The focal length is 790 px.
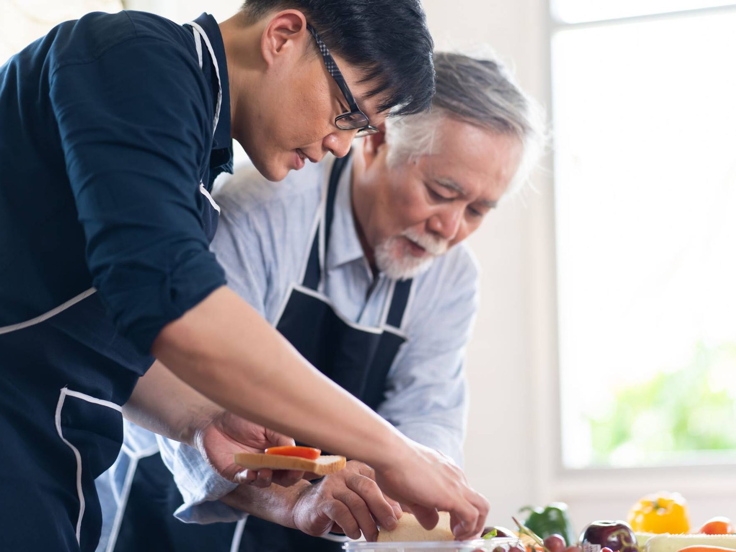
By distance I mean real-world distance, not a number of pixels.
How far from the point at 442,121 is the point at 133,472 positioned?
3.09 feet

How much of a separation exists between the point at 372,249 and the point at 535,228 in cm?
151

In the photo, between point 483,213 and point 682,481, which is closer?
point 483,213

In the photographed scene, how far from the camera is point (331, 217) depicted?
169 cm

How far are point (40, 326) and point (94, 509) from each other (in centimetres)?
26

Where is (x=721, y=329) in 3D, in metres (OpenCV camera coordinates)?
(1.43, 0.22, 3.17)

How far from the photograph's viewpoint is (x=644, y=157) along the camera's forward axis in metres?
3.28

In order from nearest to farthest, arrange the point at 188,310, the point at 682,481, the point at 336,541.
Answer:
1. the point at 188,310
2. the point at 336,541
3. the point at 682,481

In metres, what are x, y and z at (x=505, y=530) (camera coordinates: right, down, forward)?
(0.20, 0.37, 1.14)

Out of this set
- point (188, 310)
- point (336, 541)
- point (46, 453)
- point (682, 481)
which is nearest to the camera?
point (188, 310)

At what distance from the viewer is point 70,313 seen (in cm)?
88

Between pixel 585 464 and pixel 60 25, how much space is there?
109 inches

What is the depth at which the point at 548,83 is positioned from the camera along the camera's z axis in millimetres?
3173

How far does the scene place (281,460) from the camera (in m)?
0.90

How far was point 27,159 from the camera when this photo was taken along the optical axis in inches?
33.1

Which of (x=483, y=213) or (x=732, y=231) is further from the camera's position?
(x=732, y=231)

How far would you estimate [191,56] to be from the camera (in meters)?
0.85

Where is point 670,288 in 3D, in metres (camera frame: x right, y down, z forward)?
(1.24, 0.05, 3.21)

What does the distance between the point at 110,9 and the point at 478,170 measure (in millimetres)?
1125

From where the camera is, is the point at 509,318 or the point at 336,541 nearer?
the point at 336,541

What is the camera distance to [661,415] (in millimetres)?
3288

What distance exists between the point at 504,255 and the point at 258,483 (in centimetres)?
212

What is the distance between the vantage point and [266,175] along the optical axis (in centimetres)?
107
